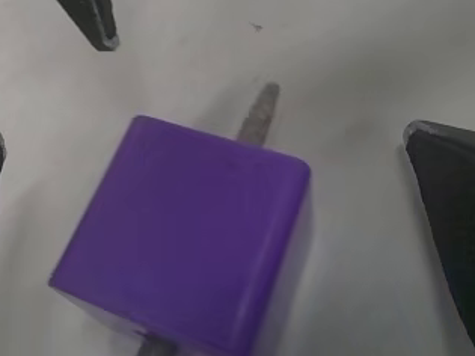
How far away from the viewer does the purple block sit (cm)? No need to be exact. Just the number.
8

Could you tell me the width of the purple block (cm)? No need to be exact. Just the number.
3

